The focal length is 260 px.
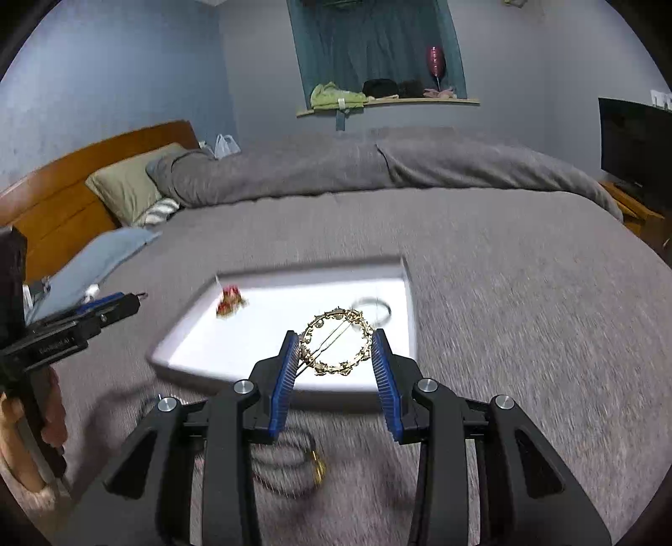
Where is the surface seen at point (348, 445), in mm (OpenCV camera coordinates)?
(12, 125, 161)

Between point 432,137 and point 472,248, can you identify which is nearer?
point 472,248

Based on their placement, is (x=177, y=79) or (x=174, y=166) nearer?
(x=174, y=166)

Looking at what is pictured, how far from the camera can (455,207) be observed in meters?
0.516

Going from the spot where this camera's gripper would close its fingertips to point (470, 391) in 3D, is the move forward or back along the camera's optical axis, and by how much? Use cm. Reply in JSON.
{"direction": "forward", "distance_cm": 4.5}

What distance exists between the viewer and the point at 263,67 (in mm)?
1760

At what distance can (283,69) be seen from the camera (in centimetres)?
176.0

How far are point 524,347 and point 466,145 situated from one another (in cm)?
68.8

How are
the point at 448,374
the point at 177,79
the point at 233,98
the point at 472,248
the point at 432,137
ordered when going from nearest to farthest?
the point at 448,374, the point at 472,248, the point at 432,137, the point at 177,79, the point at 233,98

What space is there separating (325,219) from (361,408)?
0.461 metres

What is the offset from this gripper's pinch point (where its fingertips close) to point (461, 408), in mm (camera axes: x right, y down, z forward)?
(38, 4, -65)

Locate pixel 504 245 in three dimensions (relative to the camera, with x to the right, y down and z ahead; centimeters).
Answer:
(28.0, -5.0, 35.3)

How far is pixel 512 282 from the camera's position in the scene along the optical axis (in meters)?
0.272

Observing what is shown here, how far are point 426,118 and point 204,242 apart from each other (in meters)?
2.067

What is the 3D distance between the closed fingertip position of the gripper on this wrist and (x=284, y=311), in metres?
0.205

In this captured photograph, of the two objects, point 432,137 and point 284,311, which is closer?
point 284,311

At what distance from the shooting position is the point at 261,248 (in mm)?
513

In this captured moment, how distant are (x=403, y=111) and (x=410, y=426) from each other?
7.706ft

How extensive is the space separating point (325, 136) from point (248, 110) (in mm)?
1387

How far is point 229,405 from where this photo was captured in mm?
67

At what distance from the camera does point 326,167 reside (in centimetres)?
76.7

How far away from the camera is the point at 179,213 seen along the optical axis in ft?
3.287

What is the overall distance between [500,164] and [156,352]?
0.870 m

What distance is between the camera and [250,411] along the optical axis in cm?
6.9

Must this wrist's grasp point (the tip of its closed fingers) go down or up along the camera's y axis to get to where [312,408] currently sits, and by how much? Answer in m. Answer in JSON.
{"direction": "down", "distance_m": 0.073}

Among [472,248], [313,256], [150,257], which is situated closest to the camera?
[472,248]

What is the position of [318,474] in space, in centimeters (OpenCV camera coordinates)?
(-1.0, 14.0, 14.2)
